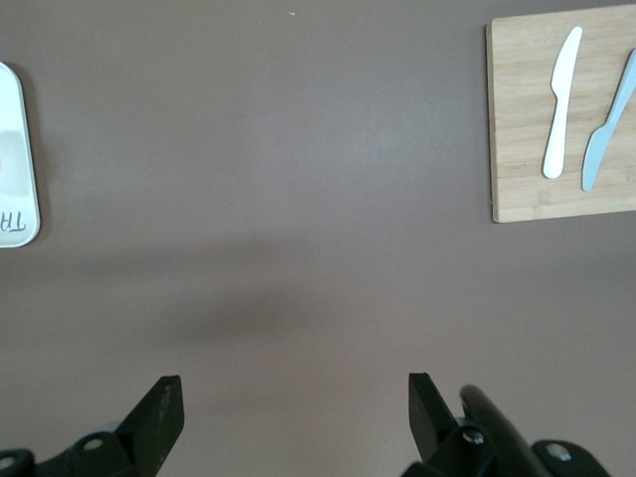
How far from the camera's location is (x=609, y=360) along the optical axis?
0.51 metres

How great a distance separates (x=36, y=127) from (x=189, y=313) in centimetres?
29.1

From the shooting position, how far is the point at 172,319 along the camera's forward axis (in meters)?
0.49

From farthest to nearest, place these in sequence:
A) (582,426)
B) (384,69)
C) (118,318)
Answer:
(582,426) → (118,318) → (384,69)

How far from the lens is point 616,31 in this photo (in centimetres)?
44.2

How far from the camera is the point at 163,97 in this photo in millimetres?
458

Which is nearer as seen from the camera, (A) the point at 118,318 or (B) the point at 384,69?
(B) the point at 384,69

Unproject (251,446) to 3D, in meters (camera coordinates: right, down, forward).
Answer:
(-0.093, 0.282, 0.520)

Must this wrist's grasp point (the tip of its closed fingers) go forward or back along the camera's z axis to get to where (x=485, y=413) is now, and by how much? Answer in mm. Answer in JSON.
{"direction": "back", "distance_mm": 36}

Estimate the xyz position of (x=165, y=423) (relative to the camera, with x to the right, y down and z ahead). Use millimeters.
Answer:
(-54, 64, 132)

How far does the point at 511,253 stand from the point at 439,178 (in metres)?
0.14

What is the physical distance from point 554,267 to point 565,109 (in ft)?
0.64

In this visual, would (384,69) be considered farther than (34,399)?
No

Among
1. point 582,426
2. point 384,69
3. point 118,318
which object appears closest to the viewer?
point 384,69

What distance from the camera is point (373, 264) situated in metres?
0.49

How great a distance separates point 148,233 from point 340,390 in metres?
0.32

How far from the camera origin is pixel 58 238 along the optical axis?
479 millimetres

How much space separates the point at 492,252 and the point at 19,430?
0.67 metres

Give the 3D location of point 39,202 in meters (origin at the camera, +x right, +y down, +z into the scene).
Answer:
(-0.349, -0.047, 0.472)

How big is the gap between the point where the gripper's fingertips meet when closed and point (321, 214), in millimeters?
330

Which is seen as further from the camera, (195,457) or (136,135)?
(195,457)

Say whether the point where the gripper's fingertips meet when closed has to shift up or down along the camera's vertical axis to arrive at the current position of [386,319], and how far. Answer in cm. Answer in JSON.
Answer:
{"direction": "down", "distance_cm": 4.3}

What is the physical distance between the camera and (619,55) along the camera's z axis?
445 mm

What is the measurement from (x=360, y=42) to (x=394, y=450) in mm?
533

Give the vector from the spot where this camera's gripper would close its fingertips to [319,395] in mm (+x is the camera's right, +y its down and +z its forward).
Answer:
(10, 147, 348)

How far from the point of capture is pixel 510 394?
51.8cm

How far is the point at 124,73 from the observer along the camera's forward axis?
454 millimetres
